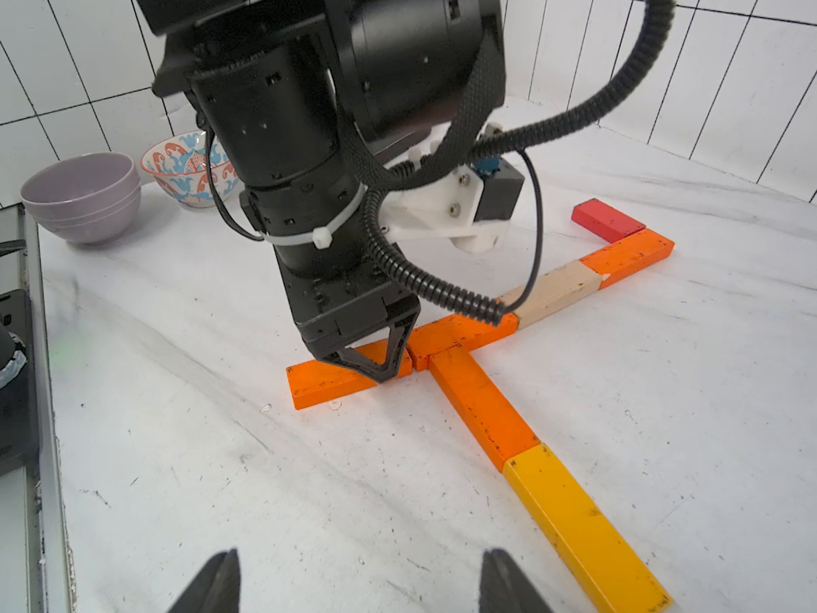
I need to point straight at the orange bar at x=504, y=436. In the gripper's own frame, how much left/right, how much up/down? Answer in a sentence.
It's 8.9 cm right and 9.9 cm down.

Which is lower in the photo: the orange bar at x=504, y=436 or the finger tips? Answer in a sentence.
In the photo, the finger tips appear lower than the orange bar at x=504, y=436.

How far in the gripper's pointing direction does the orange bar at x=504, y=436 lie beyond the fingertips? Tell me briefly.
The orange bar at x=504, y=436: 15.8 cm.

